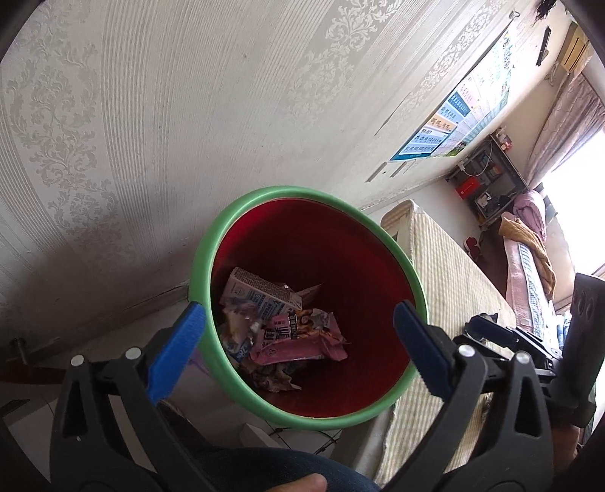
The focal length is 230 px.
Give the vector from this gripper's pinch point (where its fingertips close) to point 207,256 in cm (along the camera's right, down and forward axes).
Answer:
(-6.7, -2.1, 2.7)

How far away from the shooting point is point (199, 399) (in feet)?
1.466

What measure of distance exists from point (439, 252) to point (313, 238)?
25.1 centimetres

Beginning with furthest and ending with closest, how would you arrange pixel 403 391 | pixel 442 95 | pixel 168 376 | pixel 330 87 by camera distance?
pixel 442 95, pixel 330 87, pixel 403 391, pixel 168 376

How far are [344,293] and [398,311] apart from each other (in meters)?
0.246

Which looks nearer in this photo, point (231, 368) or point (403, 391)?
point (231, 368)

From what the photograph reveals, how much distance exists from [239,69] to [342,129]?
218mm

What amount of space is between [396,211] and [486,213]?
2.346 metres

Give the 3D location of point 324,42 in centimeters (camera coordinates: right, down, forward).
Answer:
(2.3, -19.0, 16.7)

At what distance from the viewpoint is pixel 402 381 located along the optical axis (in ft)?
0.583

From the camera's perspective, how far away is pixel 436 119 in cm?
51.1

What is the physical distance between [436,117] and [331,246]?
509 millimetres

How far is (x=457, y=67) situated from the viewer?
11.89 inches

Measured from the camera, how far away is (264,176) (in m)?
0.337

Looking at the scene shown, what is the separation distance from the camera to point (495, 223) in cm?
178.2

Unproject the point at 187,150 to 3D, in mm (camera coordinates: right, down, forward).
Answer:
(-115, -88, 206)

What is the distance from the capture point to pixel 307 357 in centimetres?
28.9

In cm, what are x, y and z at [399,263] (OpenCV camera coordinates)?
(12.2, 3.2, 26.9)

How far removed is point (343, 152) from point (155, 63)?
35.7cm

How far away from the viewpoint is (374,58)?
0.215 metres

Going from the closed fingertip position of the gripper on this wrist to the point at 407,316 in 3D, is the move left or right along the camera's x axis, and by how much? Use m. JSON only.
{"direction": "right", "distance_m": 0.049}

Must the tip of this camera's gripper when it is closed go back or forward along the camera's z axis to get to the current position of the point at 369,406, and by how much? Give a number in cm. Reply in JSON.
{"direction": "forward", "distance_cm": 2.9}

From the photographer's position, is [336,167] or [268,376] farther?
[336,167]

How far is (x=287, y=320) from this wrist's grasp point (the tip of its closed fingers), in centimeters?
18.9

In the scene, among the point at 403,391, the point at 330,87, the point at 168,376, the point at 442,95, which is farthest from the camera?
the point at 442,95

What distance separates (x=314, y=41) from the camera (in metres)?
0.162

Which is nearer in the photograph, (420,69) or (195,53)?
(195,53)
